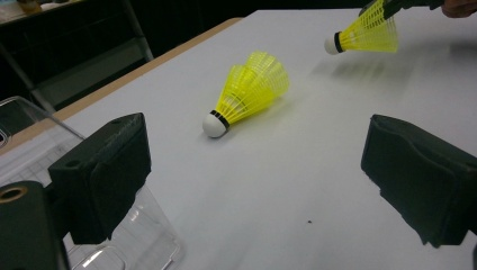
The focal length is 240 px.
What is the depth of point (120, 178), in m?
0.076
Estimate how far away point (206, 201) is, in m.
0.210
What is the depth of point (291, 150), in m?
0.241
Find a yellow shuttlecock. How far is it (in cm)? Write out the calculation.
Position in the image: (257, 82)
Edge pixels: (207, 115), (282, 65)
Size in the image = sqrt((282 - 207)^2 + (115 - 65)^2) = 90 px
Actual size ≈ 10.4 cm
Distance from the camera = focal length * actual size / size in the image = 240 * 10.4 / 90 = 27.7 cm
